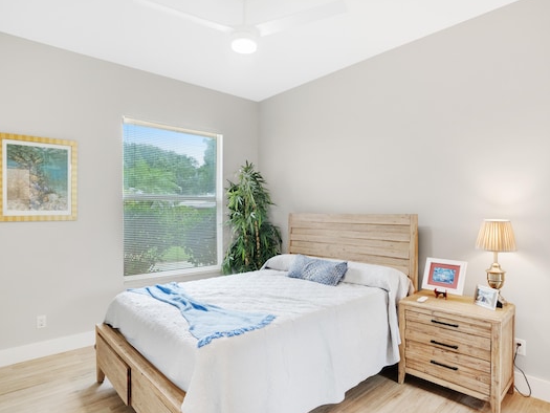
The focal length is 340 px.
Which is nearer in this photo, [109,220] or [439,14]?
[439,14]

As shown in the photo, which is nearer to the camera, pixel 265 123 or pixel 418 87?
pixel 418 87

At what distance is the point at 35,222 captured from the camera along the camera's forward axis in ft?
10.4

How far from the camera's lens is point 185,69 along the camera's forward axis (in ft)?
12.3

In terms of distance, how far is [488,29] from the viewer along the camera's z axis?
2650 millimetres

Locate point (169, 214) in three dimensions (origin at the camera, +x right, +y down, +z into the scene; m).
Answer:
(-1.24, 0.09, 4.08)

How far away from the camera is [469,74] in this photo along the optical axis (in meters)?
2.76

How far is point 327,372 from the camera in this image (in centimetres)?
213

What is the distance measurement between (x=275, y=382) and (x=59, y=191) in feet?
8.88

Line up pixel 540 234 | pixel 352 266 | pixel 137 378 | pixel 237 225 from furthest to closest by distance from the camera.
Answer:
pixel 237 225 → pixel 352 266 → pixel 540 234 → pixel 137 378

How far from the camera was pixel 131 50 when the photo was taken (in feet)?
10.9

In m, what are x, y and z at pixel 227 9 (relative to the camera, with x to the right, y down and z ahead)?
(-0.35, -1.48, 2.62)

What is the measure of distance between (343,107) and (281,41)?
3.27 feet

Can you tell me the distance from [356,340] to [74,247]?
2746mm

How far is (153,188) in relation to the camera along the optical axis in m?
3.96

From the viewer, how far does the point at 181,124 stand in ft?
13.4

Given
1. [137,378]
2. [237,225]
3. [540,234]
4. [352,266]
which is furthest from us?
[237,225]

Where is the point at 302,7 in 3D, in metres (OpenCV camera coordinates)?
(0.21, -1.48, 2.59)

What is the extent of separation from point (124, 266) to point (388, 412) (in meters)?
2.89

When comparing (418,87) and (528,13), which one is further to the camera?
(418,87)

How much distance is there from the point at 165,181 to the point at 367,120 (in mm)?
2363

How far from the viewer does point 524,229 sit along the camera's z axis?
2.47 metres

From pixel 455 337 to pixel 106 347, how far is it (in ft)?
8.12
